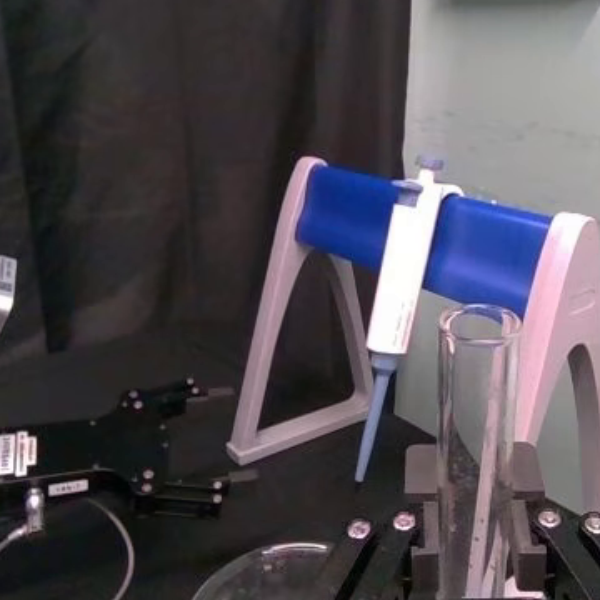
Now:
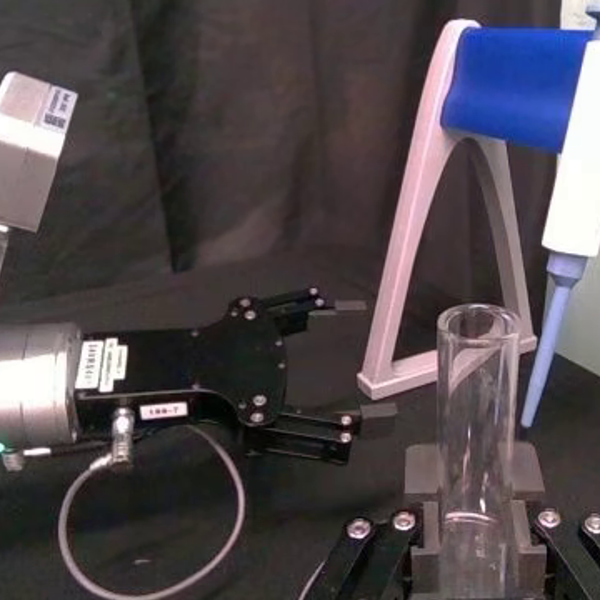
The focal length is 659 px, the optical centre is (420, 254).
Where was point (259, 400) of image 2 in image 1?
[148, 474]
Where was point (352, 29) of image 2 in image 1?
[222, 132]
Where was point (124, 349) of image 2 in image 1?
[33, 439]
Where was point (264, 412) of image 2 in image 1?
[152, 483]
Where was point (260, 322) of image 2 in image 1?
[147, 410]
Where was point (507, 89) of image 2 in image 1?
[345, 219]
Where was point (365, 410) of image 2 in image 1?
[233, 476]
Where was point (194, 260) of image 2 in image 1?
[69, 339]
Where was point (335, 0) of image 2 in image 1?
[207, 109]
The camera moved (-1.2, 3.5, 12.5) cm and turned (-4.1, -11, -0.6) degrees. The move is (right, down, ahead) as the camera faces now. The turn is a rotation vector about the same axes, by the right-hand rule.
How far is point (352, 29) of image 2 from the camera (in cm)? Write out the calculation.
Match in image 1: (222, 132)
Lens distortion: small
Corrected for the turn = (222, 132) rotated by (4.1, 11, 0.6) degrees = (353, 87)
Disparity in y = 87 - 29 = 58 px
Pixels from centre = 87 - 254 = -167 px
Depth = (focal length * move down - pixels from centre * move ahead) / disparity = (659 * 3.5 - (-167) * 12.5) / 58 = (2306.5 - (-2087.5)) / 58 = 4394 / 58 = 75.8 cm
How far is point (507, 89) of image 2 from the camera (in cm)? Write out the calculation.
Match in image 1: (345, 219)
Lens distortion: small
Corrected for the turn = (345, 219) rotated by (4.1, 11, 0.6) degrees = (473, 171)
Disparity in y = 171 - 89 = 82 px
Pixels from centre = 171 - 254 = -83 px
Depth = (focal length * move down - pixels from centre * move ahead) / disparity = (659 * 3.5 - (-83) * 12.5) / 82 = (2306.5 - (-1037.5)) / 82 = 3344 / 82 = 40.8 cm
